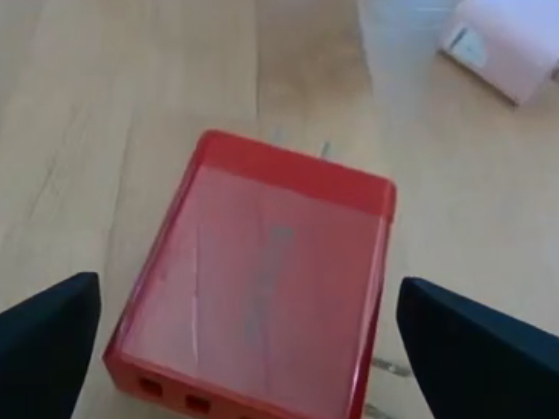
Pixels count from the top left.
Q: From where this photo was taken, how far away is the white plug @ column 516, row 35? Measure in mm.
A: 204mm
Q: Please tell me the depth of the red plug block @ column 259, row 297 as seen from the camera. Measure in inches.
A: 3.6in
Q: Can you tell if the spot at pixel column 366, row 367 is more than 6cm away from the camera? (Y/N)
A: Y
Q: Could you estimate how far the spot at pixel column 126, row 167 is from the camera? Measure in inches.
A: 6.5in
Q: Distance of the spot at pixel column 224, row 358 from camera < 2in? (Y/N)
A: N
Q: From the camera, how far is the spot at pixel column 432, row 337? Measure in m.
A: 0.098m
